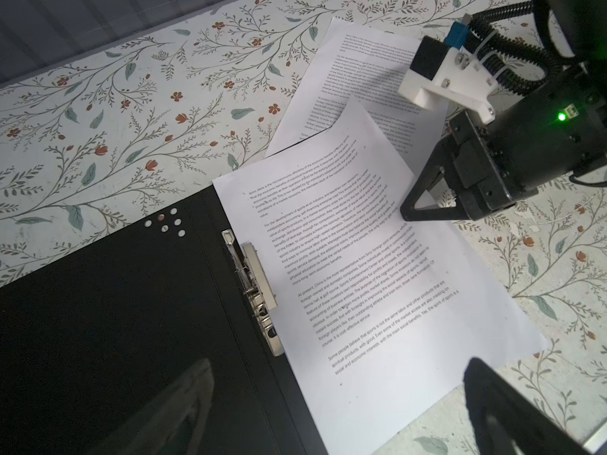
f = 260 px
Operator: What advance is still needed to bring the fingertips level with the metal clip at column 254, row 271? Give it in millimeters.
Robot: 148
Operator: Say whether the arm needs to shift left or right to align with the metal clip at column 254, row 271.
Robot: left
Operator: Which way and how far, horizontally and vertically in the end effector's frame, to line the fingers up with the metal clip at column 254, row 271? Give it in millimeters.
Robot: 79 to the left / 63 down
